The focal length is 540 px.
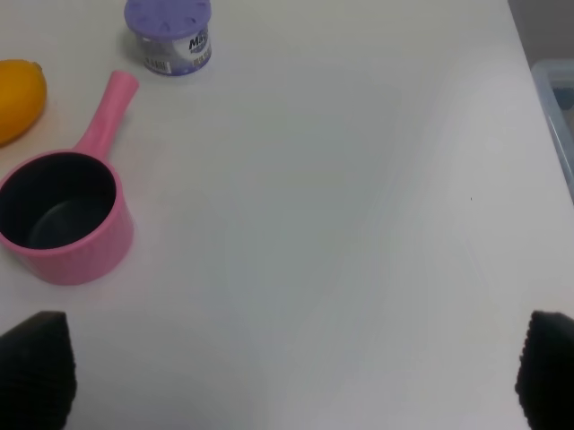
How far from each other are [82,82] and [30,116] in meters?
0.07

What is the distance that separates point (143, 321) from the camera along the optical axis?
375 millimetres

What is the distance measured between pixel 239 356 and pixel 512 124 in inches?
12.56

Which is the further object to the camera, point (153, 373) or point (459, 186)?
point (459, 186)

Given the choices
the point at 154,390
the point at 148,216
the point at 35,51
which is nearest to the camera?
the point at 154,390

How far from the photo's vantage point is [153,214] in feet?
1.40

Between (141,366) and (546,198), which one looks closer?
(141,366)

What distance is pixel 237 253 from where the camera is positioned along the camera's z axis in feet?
1.33

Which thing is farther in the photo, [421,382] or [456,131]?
[456,131]

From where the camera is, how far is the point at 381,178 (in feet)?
1.47

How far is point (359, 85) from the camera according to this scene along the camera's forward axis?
0.51 metres

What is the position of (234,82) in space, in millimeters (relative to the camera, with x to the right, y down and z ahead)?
(-48, -128, 510)

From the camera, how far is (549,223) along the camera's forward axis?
1.406ft

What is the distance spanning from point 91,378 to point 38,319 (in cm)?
26.8

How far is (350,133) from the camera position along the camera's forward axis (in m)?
0.48

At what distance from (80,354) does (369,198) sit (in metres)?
0.24

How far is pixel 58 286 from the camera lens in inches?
15.32

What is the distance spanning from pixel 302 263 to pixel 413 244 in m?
0.09

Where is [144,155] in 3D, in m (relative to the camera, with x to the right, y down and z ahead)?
(-0.119, -0.053, 0.459)

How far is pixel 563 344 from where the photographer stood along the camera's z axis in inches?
4.22

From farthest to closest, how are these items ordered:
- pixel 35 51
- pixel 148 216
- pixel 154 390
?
pixel 35 51, pixel 148 216, pixel 154 390

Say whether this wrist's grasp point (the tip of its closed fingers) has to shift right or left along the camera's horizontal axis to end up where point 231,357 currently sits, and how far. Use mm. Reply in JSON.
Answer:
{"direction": "left", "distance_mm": 40}

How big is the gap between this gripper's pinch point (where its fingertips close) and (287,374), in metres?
0.25

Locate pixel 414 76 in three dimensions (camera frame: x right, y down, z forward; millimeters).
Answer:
(124, -136, 520)

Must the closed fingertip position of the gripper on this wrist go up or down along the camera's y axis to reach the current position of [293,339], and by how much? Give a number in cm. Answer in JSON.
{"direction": "down", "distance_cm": 5.2}

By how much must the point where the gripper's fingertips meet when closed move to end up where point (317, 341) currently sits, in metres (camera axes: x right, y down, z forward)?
(0.017, 0.053, 0.248)

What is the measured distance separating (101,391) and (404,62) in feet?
1.30
